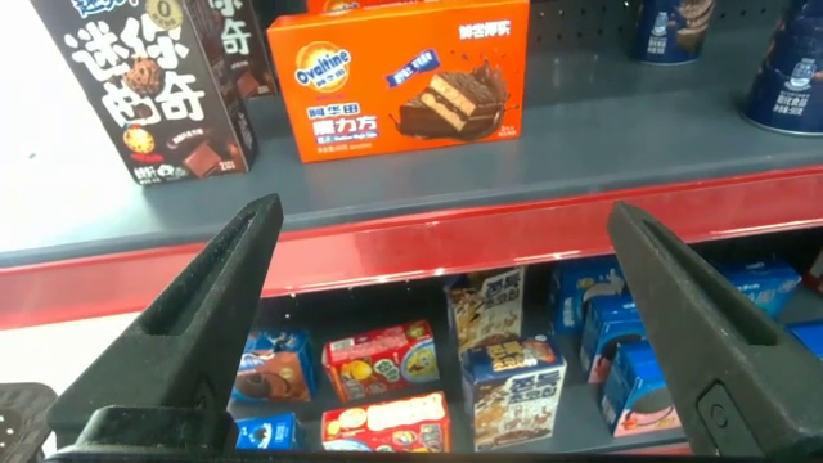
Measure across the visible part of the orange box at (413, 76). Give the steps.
Actual span ≈ 17.2 cm
Edges: (283, 91), (523, 65)
Apparent span = √((523 − 283)² + (91 − 65)²) = 241 px
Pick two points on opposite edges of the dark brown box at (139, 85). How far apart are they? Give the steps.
Actual span ≈ 9.7 cm
Edges: (89, 99), (228, 62)
Apparent span = √((228 − 89)² + (99 − 62)²) = 144 px
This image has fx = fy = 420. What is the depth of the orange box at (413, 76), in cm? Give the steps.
Depth = focal length × actual span ÷ apparent span = 420 × 17.2 ÷ 241 = 30.0 cm
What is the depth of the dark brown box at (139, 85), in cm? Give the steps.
Depth = focal length × actual span ÷ apparent span = 420 × 9.7 ÷ 144 = 28.3 cm
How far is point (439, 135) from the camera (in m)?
0.33
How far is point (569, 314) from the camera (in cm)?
67.2
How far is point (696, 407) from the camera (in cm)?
8.5
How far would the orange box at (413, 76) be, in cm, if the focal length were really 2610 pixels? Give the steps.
Depth = focal length × actual span ÷ apparent span = 2610 × 17.2 ÷ 241 = 186.3 cm
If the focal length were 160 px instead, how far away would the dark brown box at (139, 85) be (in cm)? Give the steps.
Depth = focal length × actual span ÷ apparent span = 160 × 9.7 ÷ 144 = 10.8 cm
